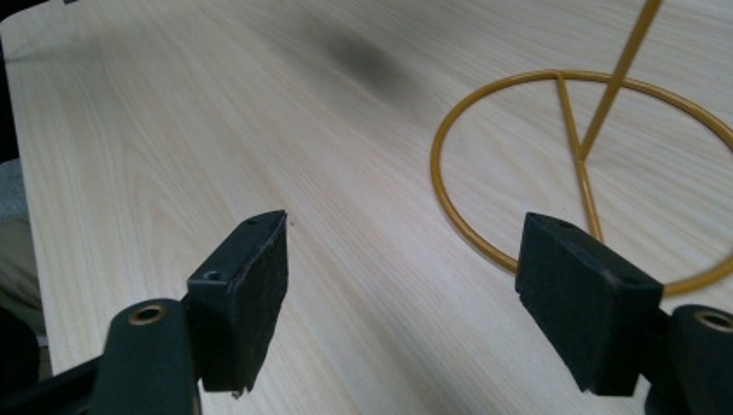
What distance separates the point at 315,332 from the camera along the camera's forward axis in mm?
170

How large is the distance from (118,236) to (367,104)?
176 mm

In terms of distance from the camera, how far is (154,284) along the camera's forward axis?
7.72 inches

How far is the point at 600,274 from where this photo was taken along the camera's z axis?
7.0 cm

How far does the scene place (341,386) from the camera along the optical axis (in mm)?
156

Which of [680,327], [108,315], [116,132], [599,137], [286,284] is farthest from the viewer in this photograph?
[116,132]

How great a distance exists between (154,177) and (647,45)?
34.6 cm

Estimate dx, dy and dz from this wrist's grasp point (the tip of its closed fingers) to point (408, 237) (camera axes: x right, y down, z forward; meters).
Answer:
(0.013, 0.009, 0.081)

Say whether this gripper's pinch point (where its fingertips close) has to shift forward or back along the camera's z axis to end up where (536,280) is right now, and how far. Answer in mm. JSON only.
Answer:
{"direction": "back", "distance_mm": 20}

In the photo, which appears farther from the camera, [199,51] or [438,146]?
[199,51]

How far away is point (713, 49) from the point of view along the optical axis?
0.809 ft

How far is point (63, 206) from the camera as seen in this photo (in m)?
0.241

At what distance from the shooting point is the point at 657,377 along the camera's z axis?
0.210 feet

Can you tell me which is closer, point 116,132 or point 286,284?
point 286,284

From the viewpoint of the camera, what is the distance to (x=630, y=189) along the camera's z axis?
0.193 metres

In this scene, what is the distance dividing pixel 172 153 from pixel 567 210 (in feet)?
0.816

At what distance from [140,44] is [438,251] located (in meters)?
0.360

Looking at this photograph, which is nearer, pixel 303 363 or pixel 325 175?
pixel 303 363

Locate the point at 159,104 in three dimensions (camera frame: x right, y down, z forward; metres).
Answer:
(-0.163, -0.081, 0.296)

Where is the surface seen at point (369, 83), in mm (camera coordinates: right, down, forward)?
(2, -90, 274)

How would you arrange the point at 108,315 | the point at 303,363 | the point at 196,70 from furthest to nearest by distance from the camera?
the point at 196,70 → the point at 108,315 → the point at 303,363

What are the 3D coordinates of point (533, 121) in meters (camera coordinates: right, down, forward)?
(0.103, -0.052, 0.230)

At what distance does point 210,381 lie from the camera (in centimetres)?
6.9

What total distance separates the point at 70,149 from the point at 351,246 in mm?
236

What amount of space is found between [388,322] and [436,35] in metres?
0.236

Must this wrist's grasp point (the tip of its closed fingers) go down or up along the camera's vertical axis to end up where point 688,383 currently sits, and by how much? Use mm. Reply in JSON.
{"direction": "down", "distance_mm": 19}

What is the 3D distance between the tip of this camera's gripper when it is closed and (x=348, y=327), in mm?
77
